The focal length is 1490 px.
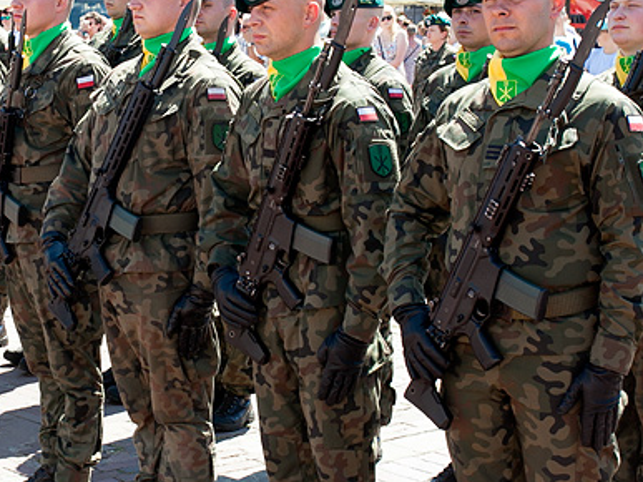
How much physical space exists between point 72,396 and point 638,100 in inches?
101

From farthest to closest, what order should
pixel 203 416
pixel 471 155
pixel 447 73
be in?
1. pixel 447 73
2. pixel 203 416
3. pixel 471 155

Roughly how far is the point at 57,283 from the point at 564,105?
223 cm

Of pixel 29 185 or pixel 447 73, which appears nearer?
pixel 29 185

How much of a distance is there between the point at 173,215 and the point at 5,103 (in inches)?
51.6

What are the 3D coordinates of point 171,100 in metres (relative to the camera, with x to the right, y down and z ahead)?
(-0.54, -0.51, 5.39)

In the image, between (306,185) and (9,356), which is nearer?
(306,185)

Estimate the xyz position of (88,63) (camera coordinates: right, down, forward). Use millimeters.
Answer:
(-992, -756, 6267)

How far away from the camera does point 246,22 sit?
512 cm

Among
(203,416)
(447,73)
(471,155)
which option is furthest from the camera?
(447,73)

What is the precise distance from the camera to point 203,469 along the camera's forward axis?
5.55 metres

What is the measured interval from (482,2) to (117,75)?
1.92 m

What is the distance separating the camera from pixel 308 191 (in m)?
4.83

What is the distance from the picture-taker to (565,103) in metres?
4.11

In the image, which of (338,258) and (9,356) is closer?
(338,258)

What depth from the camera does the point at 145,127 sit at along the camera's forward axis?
5.43 m

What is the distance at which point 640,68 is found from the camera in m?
5.80

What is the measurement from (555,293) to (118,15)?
648 centimetres

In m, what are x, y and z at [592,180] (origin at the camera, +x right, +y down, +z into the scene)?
(0.74, -0.17, 4.18)

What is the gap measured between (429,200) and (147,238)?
136 centimetres

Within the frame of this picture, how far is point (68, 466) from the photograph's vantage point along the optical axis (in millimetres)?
6202

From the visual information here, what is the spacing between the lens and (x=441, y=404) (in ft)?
14.2

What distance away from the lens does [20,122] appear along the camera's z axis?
630 centimetres
